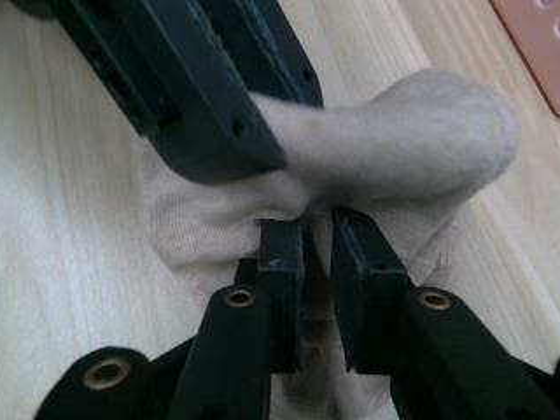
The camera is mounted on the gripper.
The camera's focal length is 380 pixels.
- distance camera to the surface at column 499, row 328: 120 mm
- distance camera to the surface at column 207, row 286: 101 mm
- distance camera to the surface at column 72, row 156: 124 mm
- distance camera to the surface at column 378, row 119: 67 mm
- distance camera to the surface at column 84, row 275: 111 mm
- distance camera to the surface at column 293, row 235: 77 mm
